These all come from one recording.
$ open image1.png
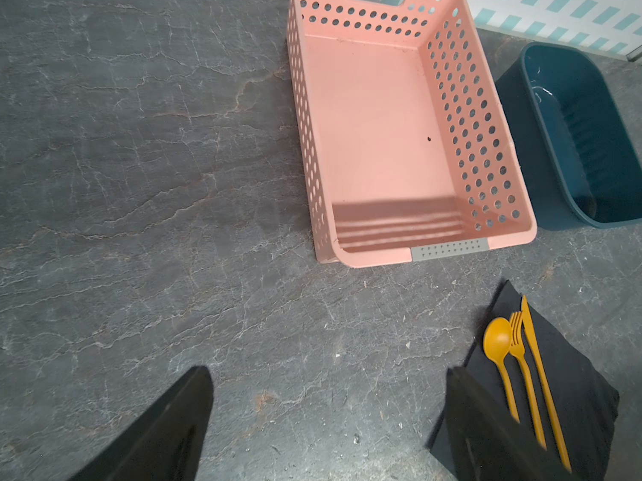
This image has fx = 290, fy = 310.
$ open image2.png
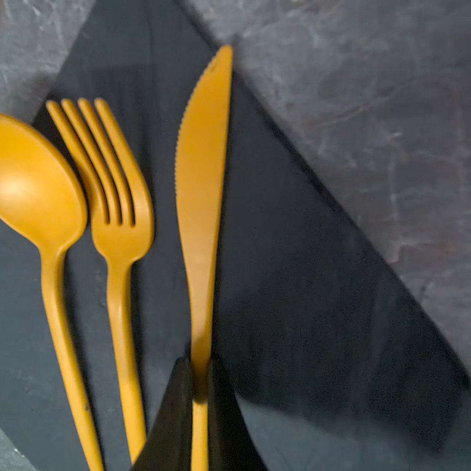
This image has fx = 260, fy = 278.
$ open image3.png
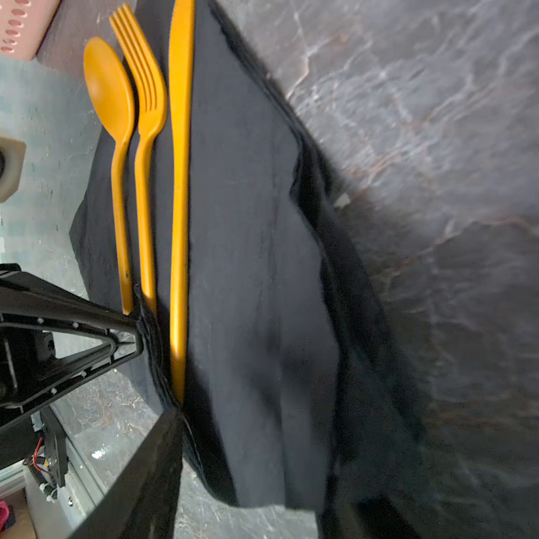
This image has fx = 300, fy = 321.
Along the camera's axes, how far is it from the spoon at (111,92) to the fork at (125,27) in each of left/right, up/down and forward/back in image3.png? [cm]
1.4 centimeters to the right, then 2.0 centimeters up, then 1.6 centimeters back
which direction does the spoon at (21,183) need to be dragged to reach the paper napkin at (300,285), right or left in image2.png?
right
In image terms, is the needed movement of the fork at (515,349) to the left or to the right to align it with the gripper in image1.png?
left
